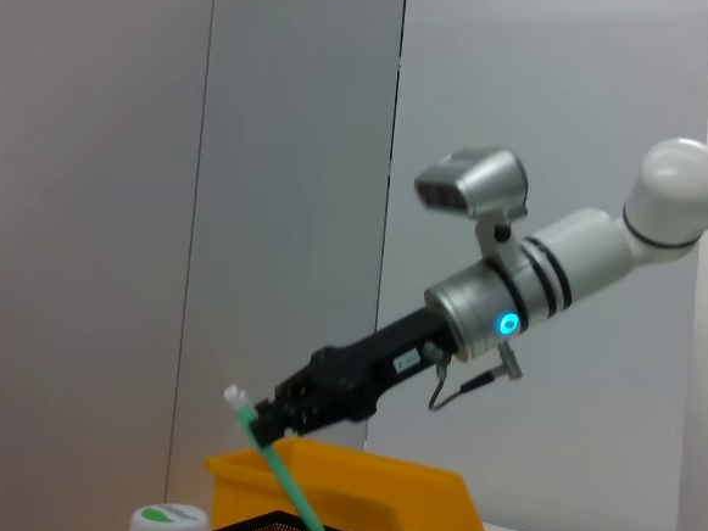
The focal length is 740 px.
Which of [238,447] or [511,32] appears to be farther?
[511,32]

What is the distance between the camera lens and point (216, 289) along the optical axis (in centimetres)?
72.7

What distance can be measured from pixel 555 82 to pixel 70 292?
673mm

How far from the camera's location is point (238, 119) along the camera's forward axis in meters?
0.739

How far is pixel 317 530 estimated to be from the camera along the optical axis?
50.8 cm

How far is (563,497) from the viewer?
932 millimetres

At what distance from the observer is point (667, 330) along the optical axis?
902 millimetres

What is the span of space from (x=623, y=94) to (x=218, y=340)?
1.918ft

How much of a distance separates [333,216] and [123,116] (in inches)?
14.08

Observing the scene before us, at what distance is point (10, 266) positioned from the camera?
0.525 m

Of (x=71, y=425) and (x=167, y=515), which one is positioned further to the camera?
(x=71, y=425)

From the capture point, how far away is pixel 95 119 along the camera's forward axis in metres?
0.580

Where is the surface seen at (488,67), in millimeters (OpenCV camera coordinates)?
(180, -266, 1005)

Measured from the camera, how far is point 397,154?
1.049m

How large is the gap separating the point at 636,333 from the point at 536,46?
0.388m

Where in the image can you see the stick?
[284,473]

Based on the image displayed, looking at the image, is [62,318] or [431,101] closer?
[62,318]

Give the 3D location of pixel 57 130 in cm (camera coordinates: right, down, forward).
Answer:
(-22.0, -10.0, 55.0)
